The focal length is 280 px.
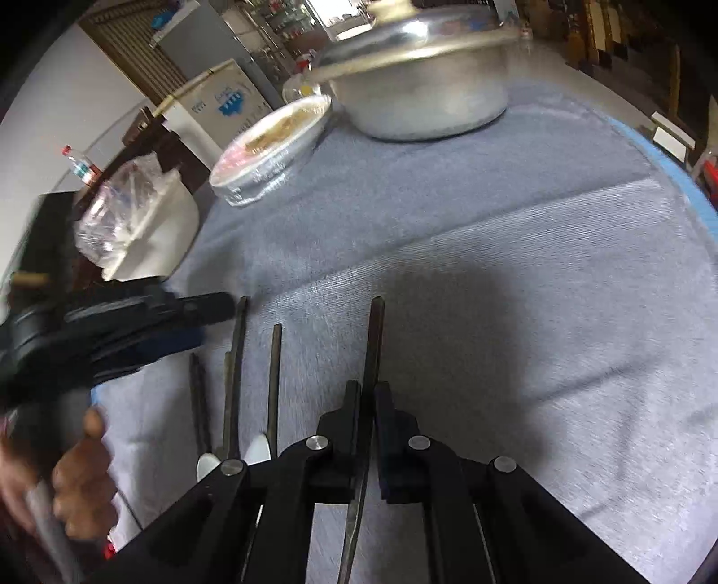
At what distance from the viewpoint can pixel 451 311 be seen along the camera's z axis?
0.142m

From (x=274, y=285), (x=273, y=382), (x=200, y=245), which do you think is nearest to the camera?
(x=273, y=382)

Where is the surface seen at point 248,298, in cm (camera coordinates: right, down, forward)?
(-9.4, -1.5, 21.0)

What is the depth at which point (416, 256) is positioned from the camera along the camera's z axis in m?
0.165

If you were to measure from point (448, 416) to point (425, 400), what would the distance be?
0.014 m

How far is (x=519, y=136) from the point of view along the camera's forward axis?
0.574 feet

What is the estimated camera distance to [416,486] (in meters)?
0.067

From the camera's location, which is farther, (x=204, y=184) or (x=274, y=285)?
(x=204, y=184)

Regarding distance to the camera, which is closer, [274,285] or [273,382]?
[273,382]

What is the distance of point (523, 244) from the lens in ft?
0.458

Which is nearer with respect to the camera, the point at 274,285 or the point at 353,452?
the point at 353,452

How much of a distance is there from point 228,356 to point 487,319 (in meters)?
0.179

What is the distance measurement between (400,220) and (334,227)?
53 mm

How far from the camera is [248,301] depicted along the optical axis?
20.9 cm

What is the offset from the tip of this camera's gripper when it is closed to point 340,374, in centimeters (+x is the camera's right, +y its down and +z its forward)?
(-1.4, -0.4, 2.3)

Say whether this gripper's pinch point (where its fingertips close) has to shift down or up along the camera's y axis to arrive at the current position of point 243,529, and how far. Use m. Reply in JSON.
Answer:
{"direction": "down", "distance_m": 0.019}

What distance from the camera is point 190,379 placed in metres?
0.200

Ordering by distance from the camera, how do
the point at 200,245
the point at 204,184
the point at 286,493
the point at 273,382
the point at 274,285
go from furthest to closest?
1. the point at 204,184
2. the point at 200,245
3. the point at 274,285
4. the point at 273,382
5. the point at 286,493

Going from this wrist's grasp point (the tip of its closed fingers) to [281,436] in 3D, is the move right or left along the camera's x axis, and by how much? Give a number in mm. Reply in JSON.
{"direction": "left", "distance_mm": 51}

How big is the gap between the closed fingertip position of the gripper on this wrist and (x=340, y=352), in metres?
0.036

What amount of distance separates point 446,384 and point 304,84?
248.3cm

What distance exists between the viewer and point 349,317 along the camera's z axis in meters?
0.165

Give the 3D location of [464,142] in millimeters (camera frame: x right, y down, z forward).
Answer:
(88, -151, 194)

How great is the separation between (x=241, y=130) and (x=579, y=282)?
2.013 m

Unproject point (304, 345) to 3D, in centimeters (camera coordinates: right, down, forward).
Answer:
(-3.7, 1.8, 17.0)

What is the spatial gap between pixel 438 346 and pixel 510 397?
0.046 metres

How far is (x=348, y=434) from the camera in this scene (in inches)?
3.44
